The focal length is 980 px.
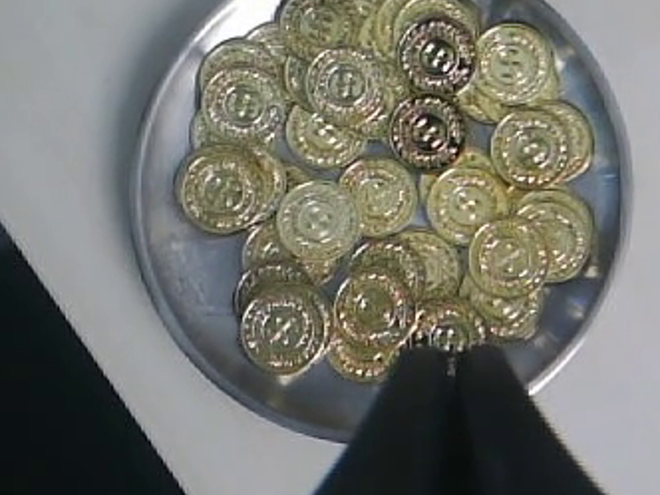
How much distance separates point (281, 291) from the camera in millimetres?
404

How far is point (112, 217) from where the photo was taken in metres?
0.422

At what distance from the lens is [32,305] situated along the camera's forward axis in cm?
56.2

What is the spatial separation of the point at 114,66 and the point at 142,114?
24 mm

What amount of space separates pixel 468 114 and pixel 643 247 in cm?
9.1

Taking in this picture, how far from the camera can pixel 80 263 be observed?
1.389 ft

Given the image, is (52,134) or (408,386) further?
(52,134)

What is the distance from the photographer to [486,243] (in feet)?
1.299

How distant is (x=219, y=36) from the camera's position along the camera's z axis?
41.1cm

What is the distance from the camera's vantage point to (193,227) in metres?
0.414

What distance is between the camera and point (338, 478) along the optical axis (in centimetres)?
9.0

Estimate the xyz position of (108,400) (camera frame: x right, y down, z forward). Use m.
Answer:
(-0.111, 0.076, 0.527)

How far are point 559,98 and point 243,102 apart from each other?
0.132 meters

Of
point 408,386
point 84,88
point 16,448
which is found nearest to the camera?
point 408,386

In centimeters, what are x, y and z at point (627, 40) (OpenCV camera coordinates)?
(12.6, -8.7, 39.9)

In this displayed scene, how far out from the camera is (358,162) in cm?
40.9

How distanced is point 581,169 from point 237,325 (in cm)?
15.4

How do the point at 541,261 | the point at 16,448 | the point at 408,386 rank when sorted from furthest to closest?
the point at 16,448
the point at 541,261
the point at 408,386

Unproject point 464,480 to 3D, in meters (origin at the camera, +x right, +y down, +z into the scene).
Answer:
(0.013, 0.023, 0.100)

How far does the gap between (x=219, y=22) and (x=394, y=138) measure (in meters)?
0.087

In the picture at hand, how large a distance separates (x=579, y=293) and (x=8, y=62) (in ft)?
0.844

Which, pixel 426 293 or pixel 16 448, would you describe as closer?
pixel 426 293

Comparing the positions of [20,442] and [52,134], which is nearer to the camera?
[52,134]
